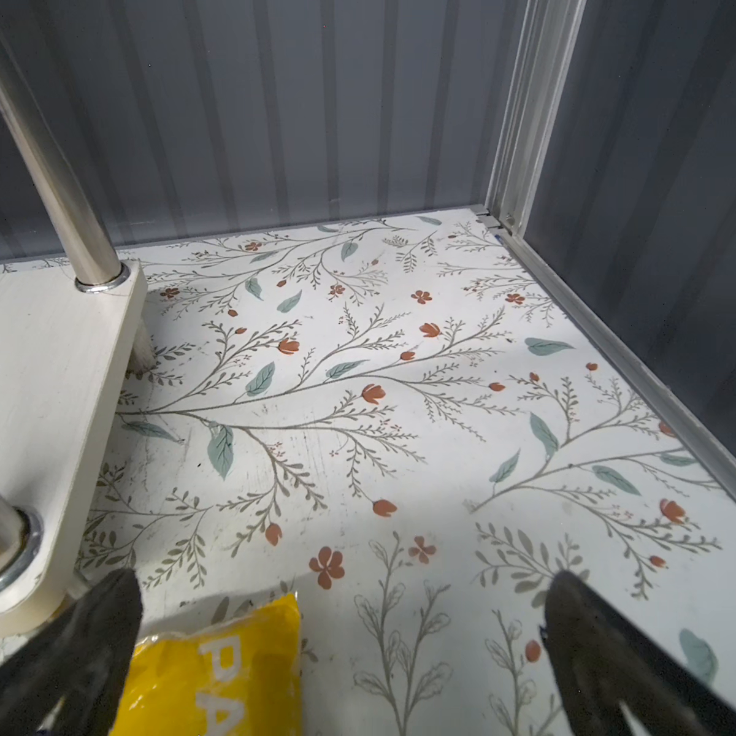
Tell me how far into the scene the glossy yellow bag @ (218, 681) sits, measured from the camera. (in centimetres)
13.9 cm
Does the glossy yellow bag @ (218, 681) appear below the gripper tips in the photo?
yes
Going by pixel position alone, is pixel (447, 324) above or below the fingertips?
above
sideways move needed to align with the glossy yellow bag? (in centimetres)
left 4.3 cm
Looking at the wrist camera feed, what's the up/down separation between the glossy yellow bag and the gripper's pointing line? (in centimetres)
down 6.4 cm
